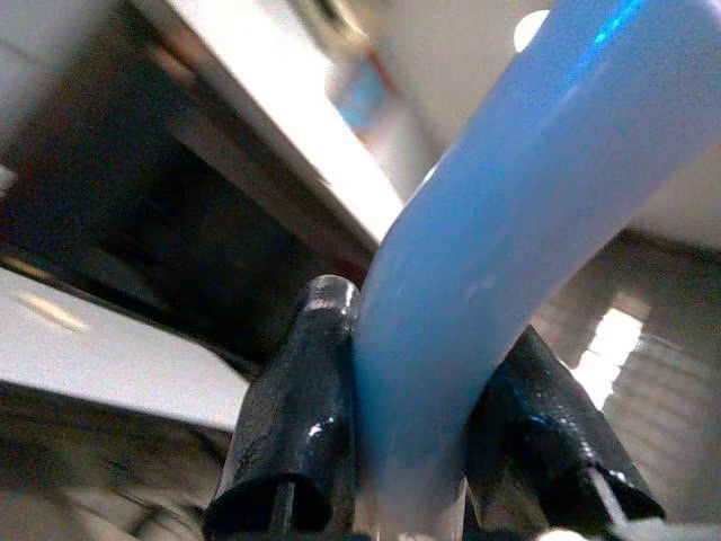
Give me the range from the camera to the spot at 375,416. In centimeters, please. 6.8 cm.
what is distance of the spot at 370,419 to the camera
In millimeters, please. 69 mm.
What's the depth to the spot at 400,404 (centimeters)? 6.6 cm.
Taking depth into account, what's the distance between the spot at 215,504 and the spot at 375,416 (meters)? 0.027 m.
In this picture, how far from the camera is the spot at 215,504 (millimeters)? 68 mm.
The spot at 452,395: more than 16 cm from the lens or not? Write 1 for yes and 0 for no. 0
